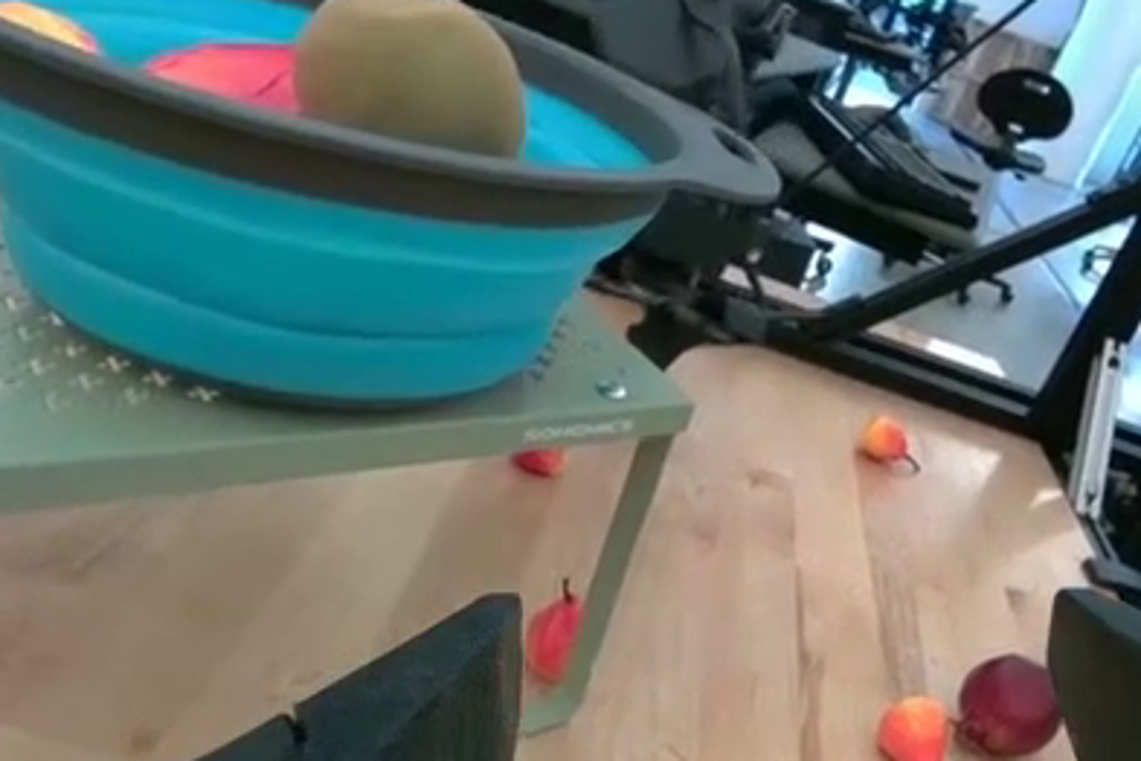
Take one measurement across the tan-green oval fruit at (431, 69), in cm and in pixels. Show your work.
Physical span ~ 5.4 cm
Edges: (296, 45), (522, 86)
Span in pixels = sqrt((522 - 296)**2 + (86 - 45)**2) = 230 px
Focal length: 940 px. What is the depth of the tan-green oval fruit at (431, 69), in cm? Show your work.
Distance = focal length * physical span / span in pixels = 940 * 5.4 / 230 = 22.1 cm
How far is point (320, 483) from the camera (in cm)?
45.5
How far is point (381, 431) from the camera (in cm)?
23.8
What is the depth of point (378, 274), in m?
0.20
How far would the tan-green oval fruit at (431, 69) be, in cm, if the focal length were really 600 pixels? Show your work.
Distance = focal length * physical span / span in pixels = 600 * 5.4 / 230 = 14.1 cm
